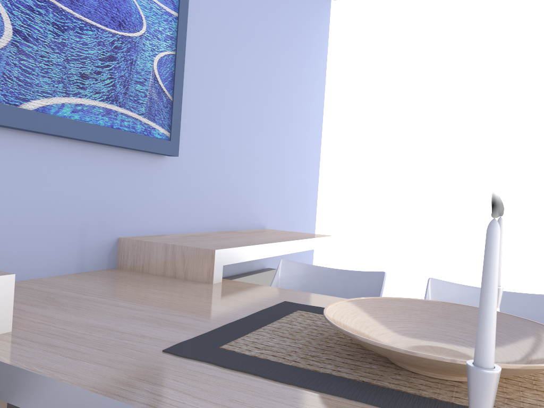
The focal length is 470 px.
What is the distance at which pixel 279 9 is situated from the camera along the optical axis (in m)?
3.00

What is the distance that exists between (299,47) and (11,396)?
2.97 meters

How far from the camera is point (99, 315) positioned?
1168 millimetres

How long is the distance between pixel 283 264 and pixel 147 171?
0.70 meters

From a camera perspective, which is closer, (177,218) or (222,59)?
(177,218)

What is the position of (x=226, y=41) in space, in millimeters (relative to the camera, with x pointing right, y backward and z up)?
(-240, -2488, 860)

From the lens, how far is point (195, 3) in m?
2.23

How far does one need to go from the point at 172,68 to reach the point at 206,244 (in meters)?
0.77

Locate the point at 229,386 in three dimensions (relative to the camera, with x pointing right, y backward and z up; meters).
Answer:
(-0.07, -0.79, -0.30)

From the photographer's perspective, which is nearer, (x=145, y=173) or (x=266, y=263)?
(x=145, y=173)

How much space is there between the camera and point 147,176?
201 cm

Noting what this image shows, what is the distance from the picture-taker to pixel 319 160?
382 centimetres

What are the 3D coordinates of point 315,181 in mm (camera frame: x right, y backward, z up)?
(346, -3763, 180)

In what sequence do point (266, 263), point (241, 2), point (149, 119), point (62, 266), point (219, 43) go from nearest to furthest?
point (62, 266)
point (149, 119)
point (219, 43)
point (241, 2)
point (266, 263)

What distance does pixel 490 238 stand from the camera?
1.96ft

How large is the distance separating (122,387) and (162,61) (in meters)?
1.50

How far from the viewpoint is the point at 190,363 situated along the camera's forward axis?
88cm

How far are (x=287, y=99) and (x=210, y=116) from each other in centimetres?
93

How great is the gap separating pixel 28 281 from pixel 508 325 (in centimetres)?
139

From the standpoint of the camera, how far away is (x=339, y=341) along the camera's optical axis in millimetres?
1076

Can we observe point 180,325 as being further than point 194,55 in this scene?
No

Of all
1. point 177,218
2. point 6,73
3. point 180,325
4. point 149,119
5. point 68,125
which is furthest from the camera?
point 177,218

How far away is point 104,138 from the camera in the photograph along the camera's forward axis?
1693 mm
